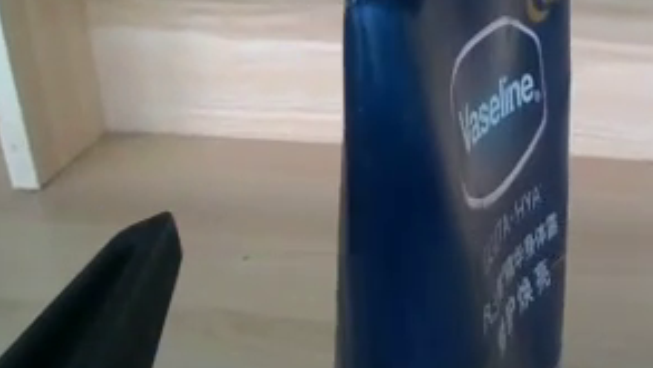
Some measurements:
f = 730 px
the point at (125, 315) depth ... 10 cm
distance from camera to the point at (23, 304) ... 34 cm
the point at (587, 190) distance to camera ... 42 cm
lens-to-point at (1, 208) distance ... 43 cm
